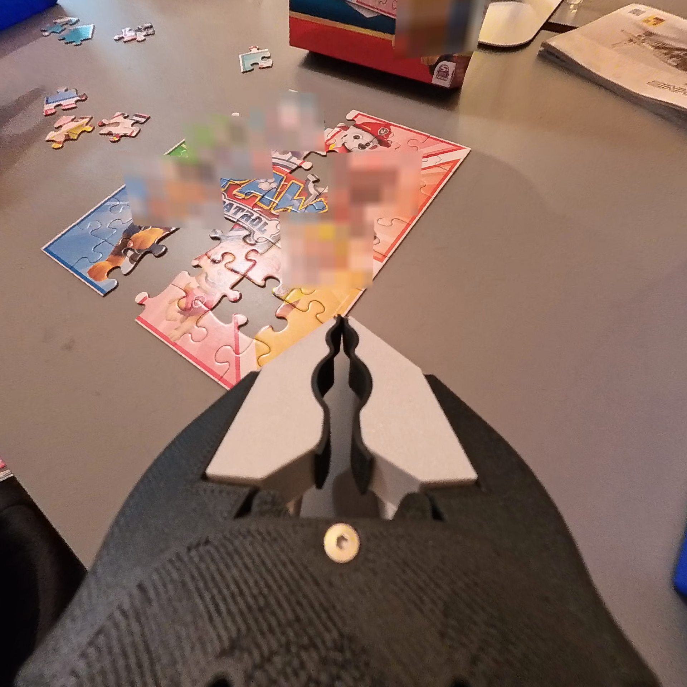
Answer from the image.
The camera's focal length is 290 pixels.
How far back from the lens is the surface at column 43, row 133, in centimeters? It's 28.8 centimeters away.
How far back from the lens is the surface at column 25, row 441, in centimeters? It's 16.4 centimeters away.
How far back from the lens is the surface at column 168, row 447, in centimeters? It's 7.1 centimeters away.
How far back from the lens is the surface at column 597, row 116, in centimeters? It's 24.5 centimeters away.
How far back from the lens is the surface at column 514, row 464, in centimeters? It's 6.7 centimeters away.
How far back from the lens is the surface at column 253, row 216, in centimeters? It's 22.4 centimeters away.
